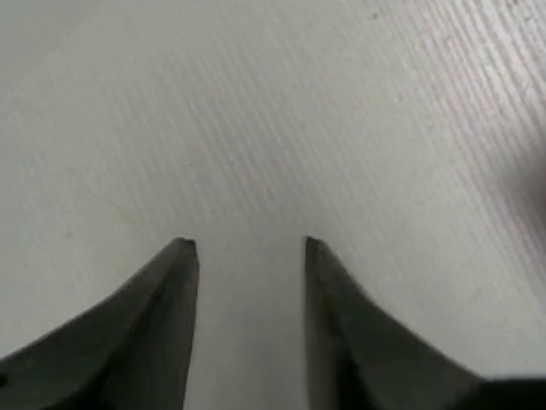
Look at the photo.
Depth estimate for the spot at pixel (218, 62), please.
A. 290 mm B. 147 mm
Answer: A
How far is the spot at pixel (525, 182) from where the picture was taken?
A. 266 mm B. 155 mm
Answer: A
How far is the spot at pixel (401, 213) located from the spot at pixel (218, 26)?
A. 107 mm B. 159 mm
Answer: A
What's the 3D distance the spot at pixel (512, 123) to the spot at pixel (268, 355)?
A. 62 mm B. 133 mm C. 91 mm D. 42 mm
Answer: B
Please tell me the depth of the spot at pixel (290, 311) as seen from the camera.
A. 288 mm B. 144 mm
Answer: A
